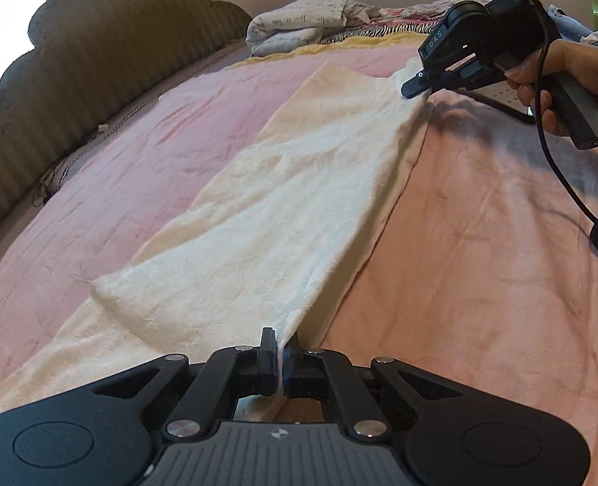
Q: Is the spot at [507, 151] located more distant from the camera compared to the spot at [272, 140]? (Y/N)
A: N
Q: What's the distance between the spot at [307, 204] and the spot at [117, 27]? [mm] Reply in plain English.
A: Looks like 1642 millimeters.
Q: Distance from camera to the spot at [307, 204] minus distance to the spot at [424, 222]: what is it? [mm] Reply in plain English.
A: 38 millimeters more distance.
Q: distance from camera to the spot at [542, 271]? [mm] Reply in plain English.
A: Somewhere near 139 millimeters.
Q: In this image, is the spot at [117, 27] over 700 millimeters away from the camera? (Y/N)
A: Y
Q: Please determine how far apart the spot at [424, 222] and the spot at [193, 254] are. [mm] Reply in plain English.
A: approx 165 millimeters
Q: need distance the spot at [507, 151] to the spot at [272, 140]
[mm] Reply in plain English.
A: It's about 230 millimeters.
Q: How far off is the spot at [193, 254] from whoever took this picture? [mm] Reply in plain English.
A: It's roughly 232 millimeters from the lens.
